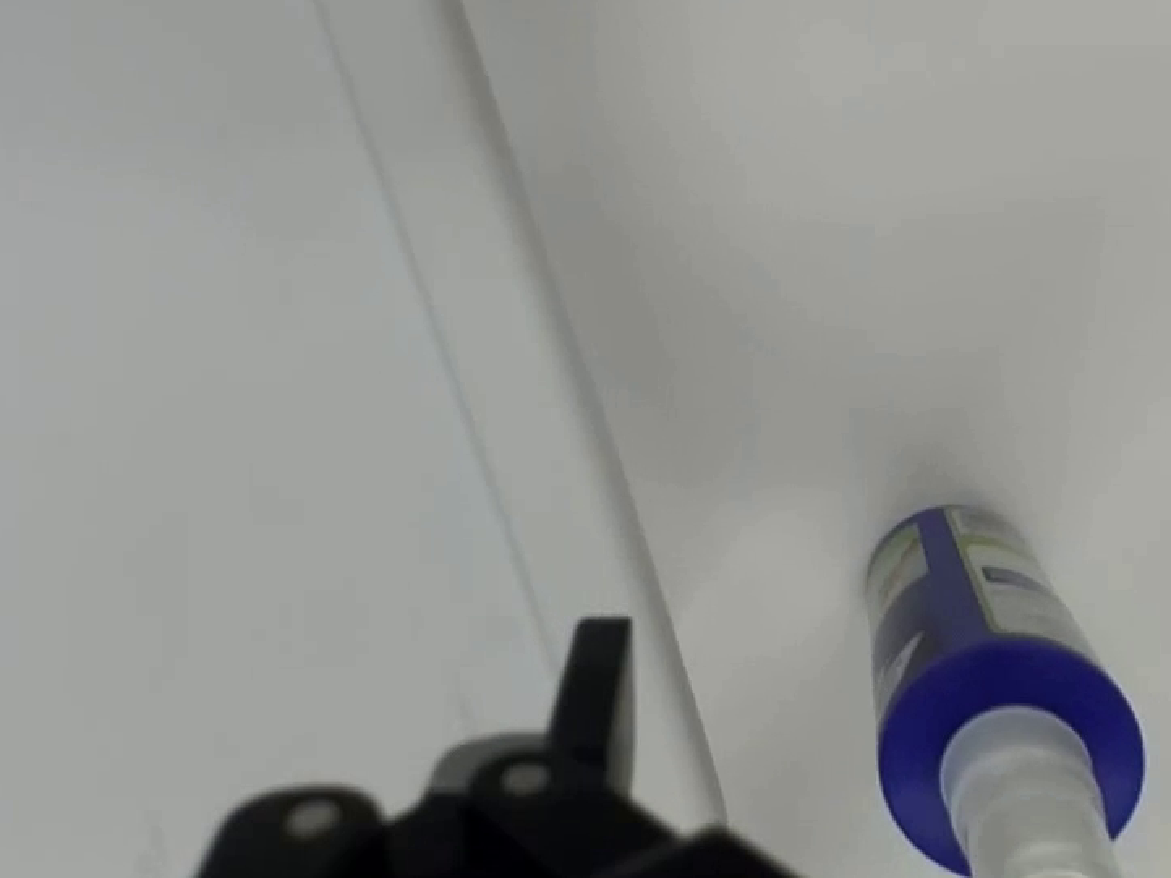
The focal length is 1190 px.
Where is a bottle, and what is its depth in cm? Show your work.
Location: (1011, 741)
Edge pixels: (878, 725), (1129, 706)
Size in pixels = √((1129 - 878)² + (725 - 706)²) = 252 px
Real size ≈ 4.8 cm
Distance from the camera = focal length · real size / size in pixels = 1190 · 4.8 / 252 = 22.7 cm
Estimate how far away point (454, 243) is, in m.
0.241
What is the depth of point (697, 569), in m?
0.370
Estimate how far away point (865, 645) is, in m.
0.371
